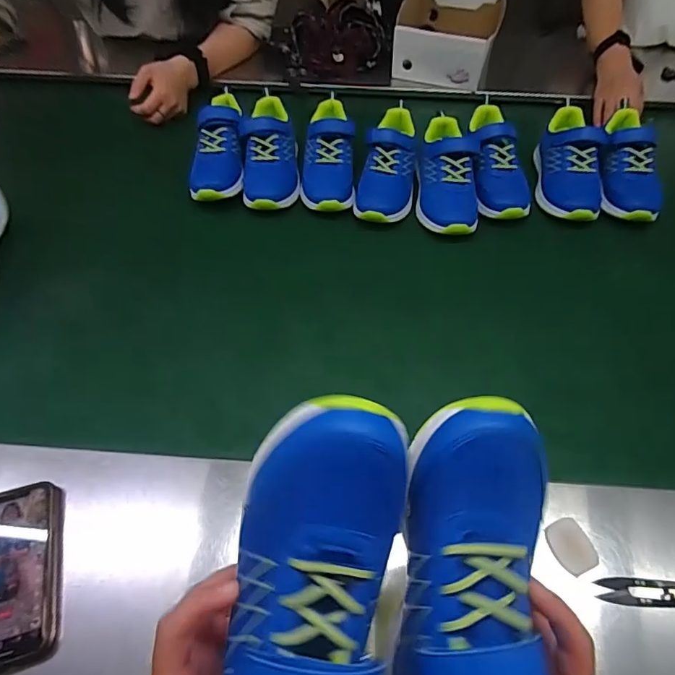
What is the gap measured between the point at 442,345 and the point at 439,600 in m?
0.411

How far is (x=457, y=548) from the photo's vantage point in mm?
220

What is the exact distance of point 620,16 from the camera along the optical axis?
94.5cm

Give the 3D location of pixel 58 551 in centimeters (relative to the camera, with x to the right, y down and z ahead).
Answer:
(-25.8, 19.9, 41.5)

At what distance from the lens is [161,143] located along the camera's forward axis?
2.739ft

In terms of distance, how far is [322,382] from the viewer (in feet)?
2.010

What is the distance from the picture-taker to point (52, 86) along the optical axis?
87.7cm

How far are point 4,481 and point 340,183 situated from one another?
581mm

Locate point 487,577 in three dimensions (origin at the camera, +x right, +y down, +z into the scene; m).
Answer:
(0.077, 0.123, 0.220)

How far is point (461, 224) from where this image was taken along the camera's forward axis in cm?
66.7

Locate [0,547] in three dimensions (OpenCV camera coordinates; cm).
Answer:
(-30.3, 19.0, 40.6)

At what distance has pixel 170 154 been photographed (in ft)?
2.657

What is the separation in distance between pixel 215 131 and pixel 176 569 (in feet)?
2.083

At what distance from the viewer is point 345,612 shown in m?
0.210

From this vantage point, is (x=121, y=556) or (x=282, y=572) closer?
(x=282, y=572)

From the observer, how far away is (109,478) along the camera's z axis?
0.456 meters

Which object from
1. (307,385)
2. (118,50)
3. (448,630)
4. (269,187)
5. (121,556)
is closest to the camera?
(448,630)

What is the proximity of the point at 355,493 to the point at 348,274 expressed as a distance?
45.4 cm

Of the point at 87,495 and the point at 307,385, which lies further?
the point at 307,385

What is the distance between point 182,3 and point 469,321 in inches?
33.83

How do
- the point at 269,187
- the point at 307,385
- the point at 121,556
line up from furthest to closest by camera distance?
the point at 269,187, the point at 307,385, the point at 121,556

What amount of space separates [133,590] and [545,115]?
92.6 centimetres

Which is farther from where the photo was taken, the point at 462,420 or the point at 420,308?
the point at 420,308
